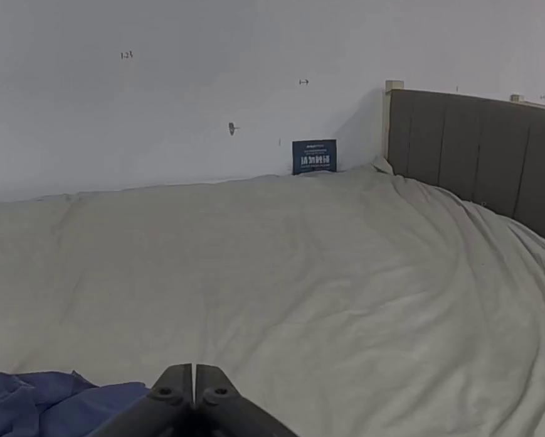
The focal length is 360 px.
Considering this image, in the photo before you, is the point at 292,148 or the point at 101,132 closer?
the point at 101,132

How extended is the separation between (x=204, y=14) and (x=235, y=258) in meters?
0.85

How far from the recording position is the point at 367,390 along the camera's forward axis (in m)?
0.38

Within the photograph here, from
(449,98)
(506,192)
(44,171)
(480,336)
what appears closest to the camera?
(480,336)

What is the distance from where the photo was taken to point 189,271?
61.7 centimetres

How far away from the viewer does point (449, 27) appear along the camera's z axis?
129.1cm

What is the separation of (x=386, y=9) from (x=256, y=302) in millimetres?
1232

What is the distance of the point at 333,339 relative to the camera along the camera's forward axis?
466 mm

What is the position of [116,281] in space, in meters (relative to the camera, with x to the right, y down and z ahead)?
(-0.269, 0.112, 0.574)

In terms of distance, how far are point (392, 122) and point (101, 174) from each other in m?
1.05

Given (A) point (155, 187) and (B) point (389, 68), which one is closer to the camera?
(A) point (155, 187)

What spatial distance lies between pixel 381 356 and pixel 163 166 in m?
0.98

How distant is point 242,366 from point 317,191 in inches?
27.66

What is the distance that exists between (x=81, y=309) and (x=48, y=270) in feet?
0.55

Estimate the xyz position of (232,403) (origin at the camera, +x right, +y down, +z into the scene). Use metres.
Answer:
(-0.009, 0.048, 0.084)

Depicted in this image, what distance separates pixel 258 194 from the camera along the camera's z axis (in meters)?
1.04

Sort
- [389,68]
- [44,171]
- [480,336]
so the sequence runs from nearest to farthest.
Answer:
[480,336] < [44,171] < [389,68]

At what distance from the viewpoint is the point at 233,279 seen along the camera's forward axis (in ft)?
1.97

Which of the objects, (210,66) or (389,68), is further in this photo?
(389,68)

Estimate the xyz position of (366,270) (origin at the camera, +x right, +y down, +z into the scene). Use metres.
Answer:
(0.169, 0.091, 0.623)

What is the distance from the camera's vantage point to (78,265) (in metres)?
0.61

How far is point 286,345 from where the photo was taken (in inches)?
17.99

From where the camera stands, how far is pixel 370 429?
0.33m
